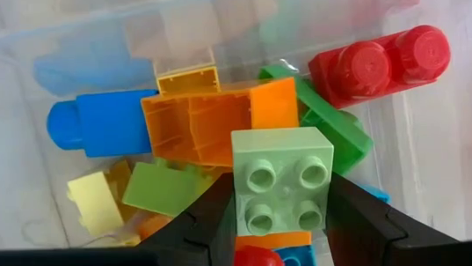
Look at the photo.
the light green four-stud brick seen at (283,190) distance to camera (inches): 4
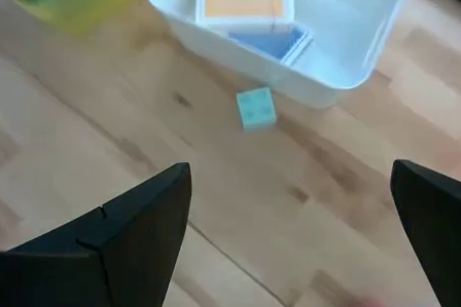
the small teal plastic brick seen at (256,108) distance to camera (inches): 12
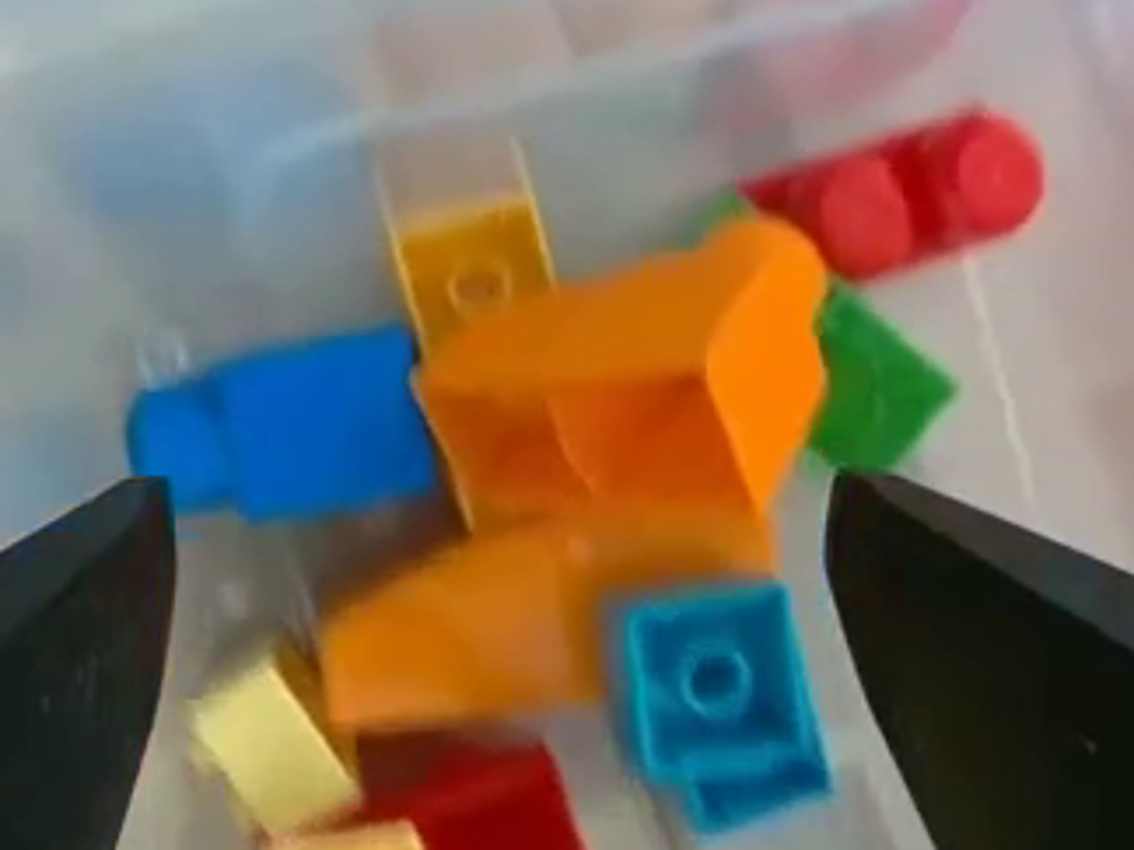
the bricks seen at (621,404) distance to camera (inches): 8
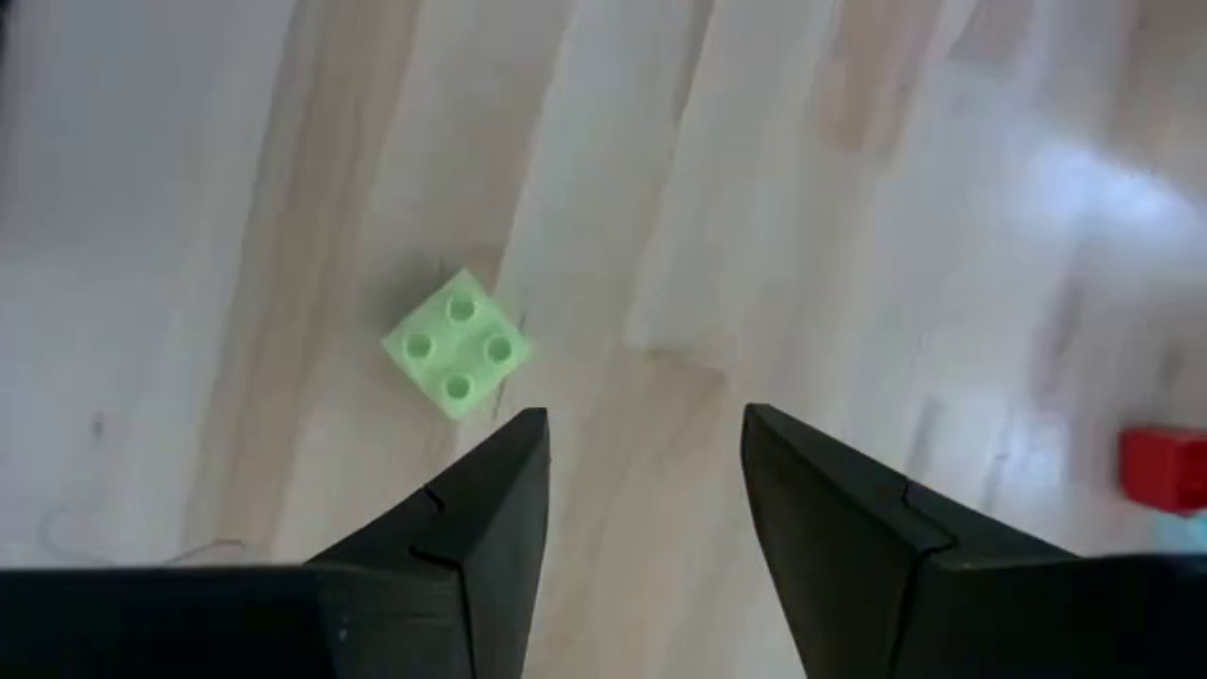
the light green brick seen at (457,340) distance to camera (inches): 7
